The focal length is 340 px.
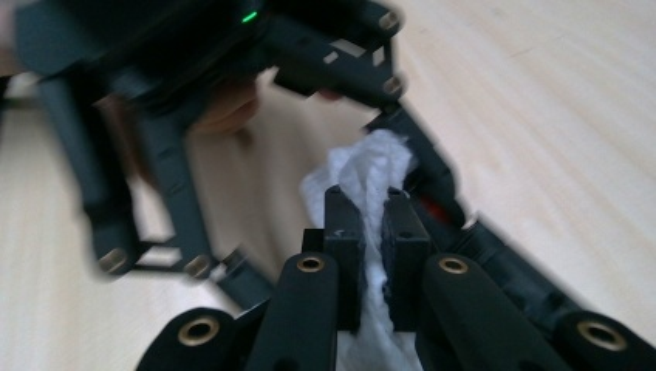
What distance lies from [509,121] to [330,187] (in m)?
0.142

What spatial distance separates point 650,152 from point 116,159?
0.236 m

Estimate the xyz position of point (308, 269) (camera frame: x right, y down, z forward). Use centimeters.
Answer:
(-0.4, 1.7, 6.8)

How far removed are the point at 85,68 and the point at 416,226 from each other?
96 millimetres

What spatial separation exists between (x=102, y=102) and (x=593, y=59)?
0.861 ft

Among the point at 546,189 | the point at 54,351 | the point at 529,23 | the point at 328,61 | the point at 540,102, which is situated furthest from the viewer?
the point at 529,23

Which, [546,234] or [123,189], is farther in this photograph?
[546,234]

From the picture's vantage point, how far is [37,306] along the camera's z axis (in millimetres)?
150

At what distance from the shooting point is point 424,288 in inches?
2.67

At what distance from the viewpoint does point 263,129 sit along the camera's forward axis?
19.8 cm

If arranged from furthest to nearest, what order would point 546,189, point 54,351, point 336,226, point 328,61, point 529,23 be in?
1. point 529,23
2. point 546,189
3. point 54,351
4. point 328,61
5. point 336,226

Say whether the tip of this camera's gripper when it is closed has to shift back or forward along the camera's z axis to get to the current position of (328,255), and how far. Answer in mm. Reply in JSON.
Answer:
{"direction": "back", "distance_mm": 38}

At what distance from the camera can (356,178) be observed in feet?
0.299

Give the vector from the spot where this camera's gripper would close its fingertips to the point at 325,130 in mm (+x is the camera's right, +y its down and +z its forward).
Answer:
(-10, -38, 82)

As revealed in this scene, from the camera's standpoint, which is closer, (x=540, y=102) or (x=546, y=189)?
(x=546, y=189)

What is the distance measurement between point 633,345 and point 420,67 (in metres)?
0.195

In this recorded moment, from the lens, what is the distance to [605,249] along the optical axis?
0.475 feet

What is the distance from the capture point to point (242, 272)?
0.343 feet

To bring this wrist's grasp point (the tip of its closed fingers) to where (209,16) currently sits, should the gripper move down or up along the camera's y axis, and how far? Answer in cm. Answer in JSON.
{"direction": "up", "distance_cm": 5.6}

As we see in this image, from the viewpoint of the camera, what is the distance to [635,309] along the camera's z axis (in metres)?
0.131

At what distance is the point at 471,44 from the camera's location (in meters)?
0.226

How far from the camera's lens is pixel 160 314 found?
0.145 m

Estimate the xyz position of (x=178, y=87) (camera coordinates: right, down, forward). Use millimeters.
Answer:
(-44, -29, 98)

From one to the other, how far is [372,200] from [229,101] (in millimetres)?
80

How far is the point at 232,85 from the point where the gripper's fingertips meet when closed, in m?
0.069

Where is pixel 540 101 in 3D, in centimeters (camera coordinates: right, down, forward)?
(12.3, -4.9, 19.3)
